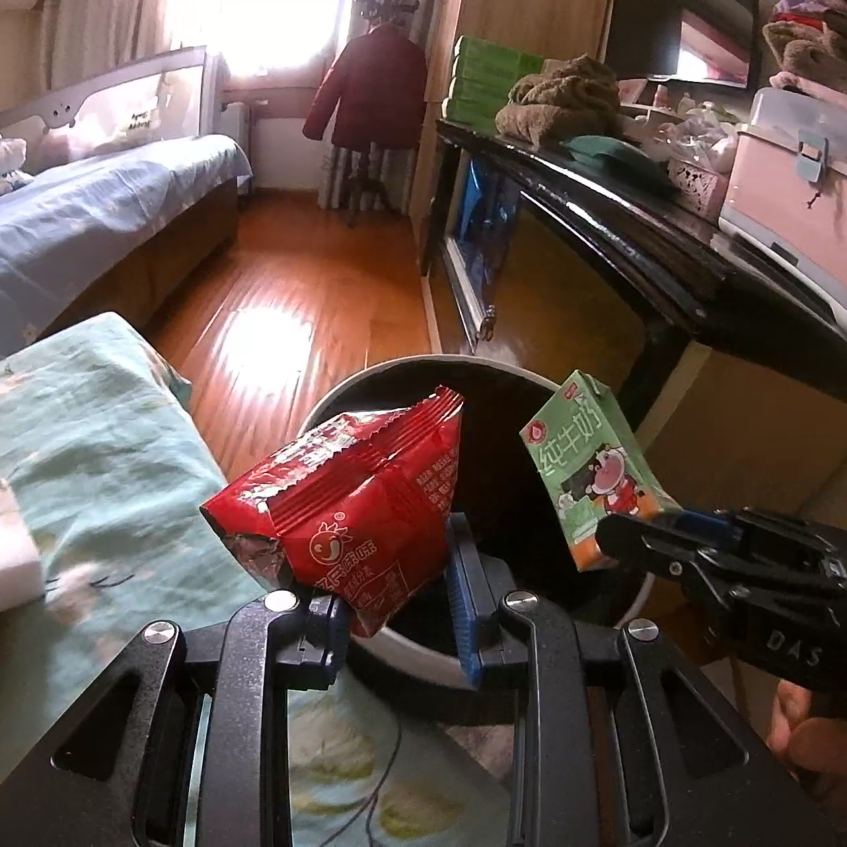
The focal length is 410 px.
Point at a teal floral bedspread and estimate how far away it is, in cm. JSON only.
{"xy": [88, 438], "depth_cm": 20.7}
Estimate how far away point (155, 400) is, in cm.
24.2
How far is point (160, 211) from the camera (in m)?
0.881
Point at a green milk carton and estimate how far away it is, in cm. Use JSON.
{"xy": [593, 471], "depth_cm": 16.1}
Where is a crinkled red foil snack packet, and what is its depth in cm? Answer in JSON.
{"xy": [352, 511], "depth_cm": 9.2}
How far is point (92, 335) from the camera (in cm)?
27.7
